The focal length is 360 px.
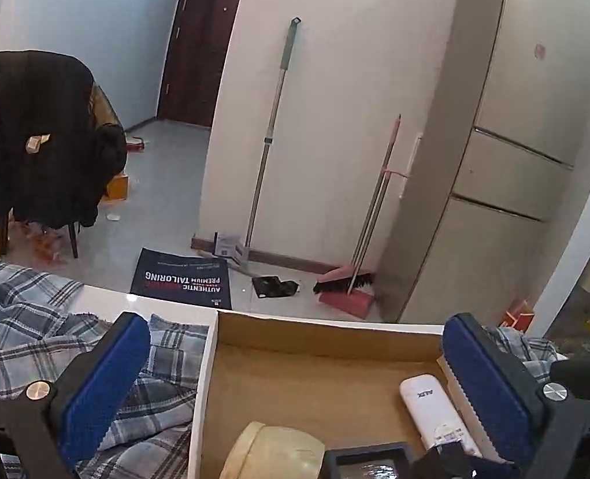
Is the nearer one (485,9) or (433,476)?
(433,476)

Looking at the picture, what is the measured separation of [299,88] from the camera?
1.438 metres

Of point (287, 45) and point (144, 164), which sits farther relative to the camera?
point (144, 164)

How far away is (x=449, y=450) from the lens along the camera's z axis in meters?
0.200

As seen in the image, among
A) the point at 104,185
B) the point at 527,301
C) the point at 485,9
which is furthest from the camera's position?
the point at 527,301

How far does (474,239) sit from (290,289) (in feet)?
2.772

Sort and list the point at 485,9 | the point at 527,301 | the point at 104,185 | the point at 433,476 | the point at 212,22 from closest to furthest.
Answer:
the point at 433,476
the point at 485,9
the point at 104,185
the point at 527,301
the point at 212,22

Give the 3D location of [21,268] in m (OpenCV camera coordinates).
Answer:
(-0.298, 0.039, 0.303)

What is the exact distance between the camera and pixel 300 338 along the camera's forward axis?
306 millimetres

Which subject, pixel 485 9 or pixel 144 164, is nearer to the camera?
pixel 485 9

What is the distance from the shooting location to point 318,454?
0.165 m

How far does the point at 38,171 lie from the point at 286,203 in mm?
1104

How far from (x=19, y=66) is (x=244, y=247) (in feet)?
4.267

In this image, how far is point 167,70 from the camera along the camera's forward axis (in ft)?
12.144

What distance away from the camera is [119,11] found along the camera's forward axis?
7.370 ft

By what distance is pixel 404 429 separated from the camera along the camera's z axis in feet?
0.868

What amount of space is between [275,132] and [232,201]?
40.0cm

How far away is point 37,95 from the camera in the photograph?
3.089 feet

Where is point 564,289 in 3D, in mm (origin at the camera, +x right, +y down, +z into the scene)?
(1398, 292, 1447)

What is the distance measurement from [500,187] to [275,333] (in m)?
1.155

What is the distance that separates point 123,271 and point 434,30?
70.00 inches

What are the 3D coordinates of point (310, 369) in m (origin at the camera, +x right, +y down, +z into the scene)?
(0.014, 0.117, 0.304)

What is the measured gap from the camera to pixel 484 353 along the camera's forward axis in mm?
84
